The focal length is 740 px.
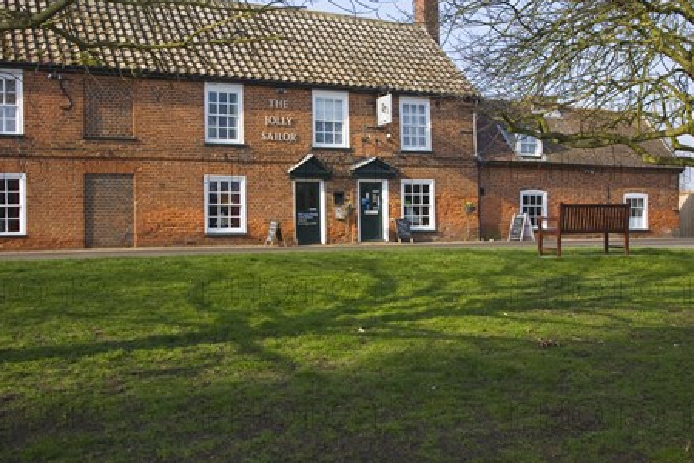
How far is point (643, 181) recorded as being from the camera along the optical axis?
29932 mm

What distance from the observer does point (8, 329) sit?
7809mm

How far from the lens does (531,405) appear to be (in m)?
5.77

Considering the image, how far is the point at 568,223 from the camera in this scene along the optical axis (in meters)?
14.8

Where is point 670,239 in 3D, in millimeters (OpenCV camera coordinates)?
(12071, 313, 27609)

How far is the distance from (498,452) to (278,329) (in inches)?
153

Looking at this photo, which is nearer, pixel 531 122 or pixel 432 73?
pixel 531 122

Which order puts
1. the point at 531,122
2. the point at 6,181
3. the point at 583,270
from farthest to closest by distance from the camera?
the point at 6,181 → the point at 583,270 → the point at 531,122

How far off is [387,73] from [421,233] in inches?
218

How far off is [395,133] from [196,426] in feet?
66.2

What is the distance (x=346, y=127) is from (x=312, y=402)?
741 inches

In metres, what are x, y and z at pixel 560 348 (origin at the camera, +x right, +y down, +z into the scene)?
(2.20, 1.20, 7.64)

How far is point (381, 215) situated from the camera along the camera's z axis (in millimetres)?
24392

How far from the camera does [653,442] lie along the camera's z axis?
5.10 m

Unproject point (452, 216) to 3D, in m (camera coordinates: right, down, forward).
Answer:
(3.64, -0.51, 25.47)

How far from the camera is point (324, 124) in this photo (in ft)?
77.9

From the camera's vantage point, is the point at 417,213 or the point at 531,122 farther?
the point at 417,213

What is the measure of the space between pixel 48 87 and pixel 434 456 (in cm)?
1843

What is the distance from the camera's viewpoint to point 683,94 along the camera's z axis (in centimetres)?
888

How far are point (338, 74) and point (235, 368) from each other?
722 inches

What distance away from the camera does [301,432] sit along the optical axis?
16.6 ft

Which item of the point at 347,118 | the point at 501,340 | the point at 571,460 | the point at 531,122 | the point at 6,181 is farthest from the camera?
the point at 347,118

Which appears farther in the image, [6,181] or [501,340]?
[6,181]
